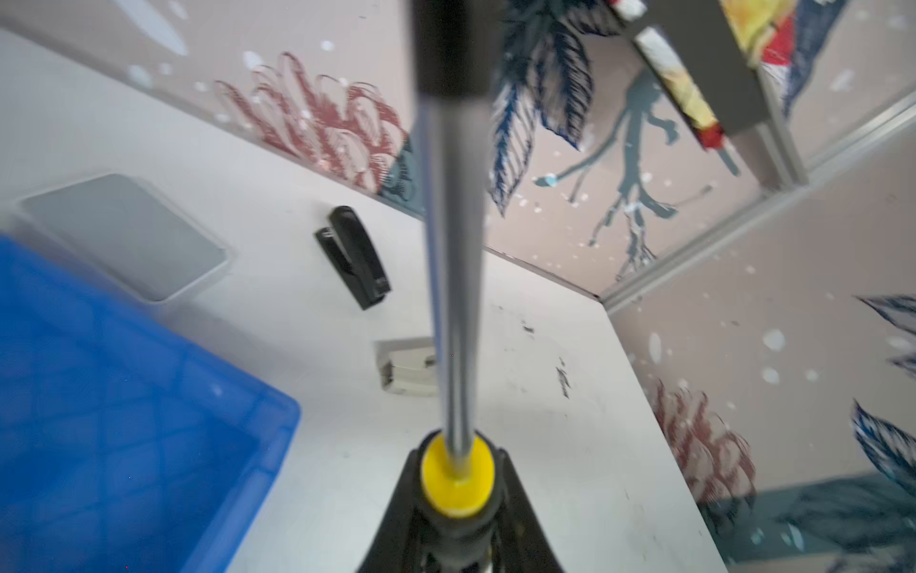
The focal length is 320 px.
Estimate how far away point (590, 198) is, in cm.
60.8
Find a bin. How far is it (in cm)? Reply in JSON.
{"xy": [123, 397], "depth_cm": 19.7}
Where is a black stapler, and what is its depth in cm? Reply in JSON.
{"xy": [356, 258], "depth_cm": 33.5}
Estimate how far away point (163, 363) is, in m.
0.194
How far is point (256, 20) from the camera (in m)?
0.337
